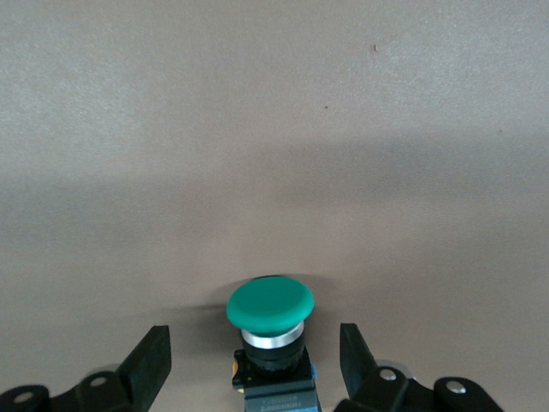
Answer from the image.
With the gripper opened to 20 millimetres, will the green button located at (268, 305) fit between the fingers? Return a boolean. False
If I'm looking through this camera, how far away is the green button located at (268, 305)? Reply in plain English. Roughly 146 millimetres from the viewpoint.
